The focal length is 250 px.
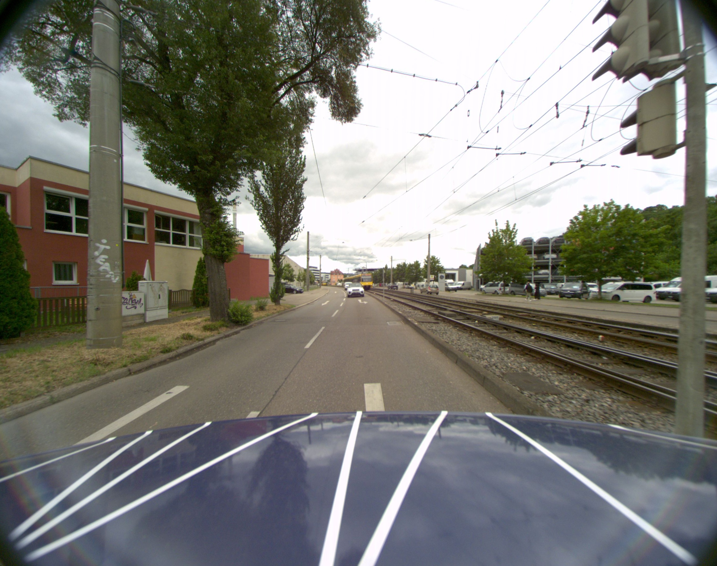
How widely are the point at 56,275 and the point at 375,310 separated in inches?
621

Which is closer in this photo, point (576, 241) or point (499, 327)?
point (499, 327)

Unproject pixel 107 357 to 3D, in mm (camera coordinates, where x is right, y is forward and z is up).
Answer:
(-5177, 5158, -1471)

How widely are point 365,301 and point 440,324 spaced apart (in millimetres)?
13254

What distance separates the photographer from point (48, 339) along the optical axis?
7152mm

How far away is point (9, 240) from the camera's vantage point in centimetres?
648

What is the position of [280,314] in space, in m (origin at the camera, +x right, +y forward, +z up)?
(-4.37, 13.81, -1.59)

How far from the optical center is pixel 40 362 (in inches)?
186

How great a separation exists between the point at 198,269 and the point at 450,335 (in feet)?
45.6

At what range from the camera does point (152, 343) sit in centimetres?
658

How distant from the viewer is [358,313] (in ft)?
47.4

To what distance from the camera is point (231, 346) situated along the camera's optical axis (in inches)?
288

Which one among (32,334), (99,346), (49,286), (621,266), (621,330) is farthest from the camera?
(621,266)

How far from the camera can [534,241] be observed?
4415 cm

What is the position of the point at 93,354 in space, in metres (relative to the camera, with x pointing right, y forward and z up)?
(-5.33, 5.04, -1.38)

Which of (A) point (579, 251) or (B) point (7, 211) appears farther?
(A) point (579, 251)

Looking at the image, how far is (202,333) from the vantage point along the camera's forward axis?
7.80 metres

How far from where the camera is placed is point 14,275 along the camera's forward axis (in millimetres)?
6450

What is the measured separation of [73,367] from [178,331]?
133 inches

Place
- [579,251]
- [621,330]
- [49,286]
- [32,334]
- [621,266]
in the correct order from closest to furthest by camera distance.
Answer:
[32,334], [621,330], [49,286], [621,266], [579,251]

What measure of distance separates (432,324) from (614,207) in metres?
22.7

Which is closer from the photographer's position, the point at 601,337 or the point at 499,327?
the point at 601,337

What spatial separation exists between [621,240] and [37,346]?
3231 cm
